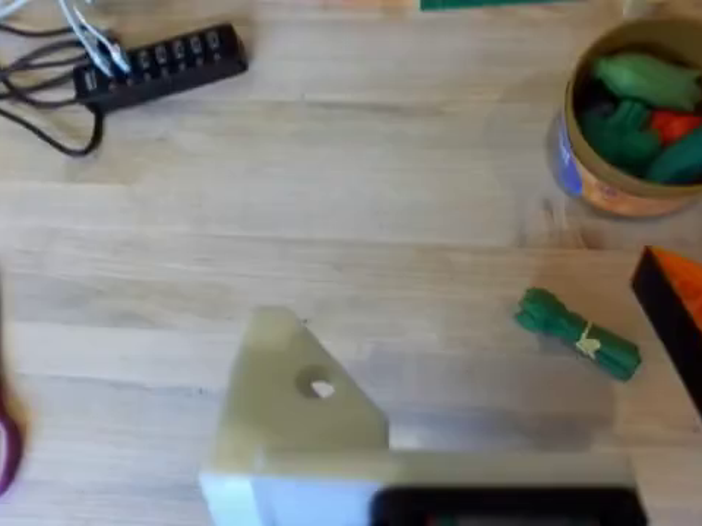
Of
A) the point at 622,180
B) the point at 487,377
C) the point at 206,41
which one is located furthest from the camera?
the point at 206,41

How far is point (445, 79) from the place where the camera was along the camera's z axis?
1.798ft

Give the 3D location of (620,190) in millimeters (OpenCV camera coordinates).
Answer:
(211, -57, 405)

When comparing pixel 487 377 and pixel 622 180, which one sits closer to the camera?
pixel 622 180

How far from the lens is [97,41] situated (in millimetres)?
591

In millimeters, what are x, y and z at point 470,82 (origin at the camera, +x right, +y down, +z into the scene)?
(123, -185, 542)

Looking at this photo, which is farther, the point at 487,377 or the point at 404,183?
the point at 404,183

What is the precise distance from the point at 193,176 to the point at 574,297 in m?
0.388

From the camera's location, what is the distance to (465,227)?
49.1 cm

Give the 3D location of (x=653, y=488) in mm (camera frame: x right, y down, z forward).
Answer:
(234, 175, 397)

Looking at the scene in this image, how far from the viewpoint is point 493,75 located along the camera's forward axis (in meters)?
0.540

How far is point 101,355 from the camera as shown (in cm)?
50.3

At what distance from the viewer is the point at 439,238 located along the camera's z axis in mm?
491

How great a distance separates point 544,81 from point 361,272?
0.885 feet

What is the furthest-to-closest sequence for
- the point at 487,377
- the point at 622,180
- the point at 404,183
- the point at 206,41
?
1. the point at 206,41
2. the point at 404,183
3. the point at 487,377
4. the point at 622,180

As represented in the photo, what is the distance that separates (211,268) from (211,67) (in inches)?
8.30

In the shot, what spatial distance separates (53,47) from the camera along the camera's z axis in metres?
0.620

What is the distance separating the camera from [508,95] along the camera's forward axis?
0.529 meters

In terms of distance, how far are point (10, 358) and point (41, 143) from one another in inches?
9.06

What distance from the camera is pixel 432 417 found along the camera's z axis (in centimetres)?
44.1

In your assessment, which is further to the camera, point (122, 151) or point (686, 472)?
point (122, 151)

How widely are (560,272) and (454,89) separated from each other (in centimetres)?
21.8
